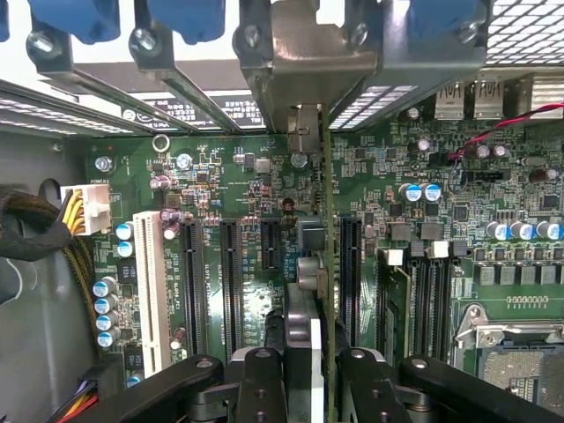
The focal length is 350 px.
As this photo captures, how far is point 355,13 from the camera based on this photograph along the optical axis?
64 millimetres

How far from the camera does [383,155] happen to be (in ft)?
0.575

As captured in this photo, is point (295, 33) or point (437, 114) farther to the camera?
point (437, 114)

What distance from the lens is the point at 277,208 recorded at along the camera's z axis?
179 mm

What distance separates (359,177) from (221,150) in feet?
0.233

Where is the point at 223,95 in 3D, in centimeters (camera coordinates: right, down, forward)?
(-2.9, -6.0, 17.4)

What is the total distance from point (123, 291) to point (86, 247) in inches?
1.17

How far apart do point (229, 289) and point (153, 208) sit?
0.058 m

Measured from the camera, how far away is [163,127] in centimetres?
15.9

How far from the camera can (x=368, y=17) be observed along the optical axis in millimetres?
64

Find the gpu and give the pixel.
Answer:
(328, 239)

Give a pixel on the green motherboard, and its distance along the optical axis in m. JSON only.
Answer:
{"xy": [263, 176], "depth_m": 0.177}

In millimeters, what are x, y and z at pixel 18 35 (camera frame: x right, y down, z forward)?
(-50, -34, 65)

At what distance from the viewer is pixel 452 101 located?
157mm

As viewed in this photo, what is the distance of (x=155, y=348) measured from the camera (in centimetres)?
17.5

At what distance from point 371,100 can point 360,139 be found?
7.7 cm

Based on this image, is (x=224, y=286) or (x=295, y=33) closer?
(x=295, y=33)

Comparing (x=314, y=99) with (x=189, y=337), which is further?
(x=189, y=337)

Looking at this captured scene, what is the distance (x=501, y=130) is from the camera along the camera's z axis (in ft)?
0.565
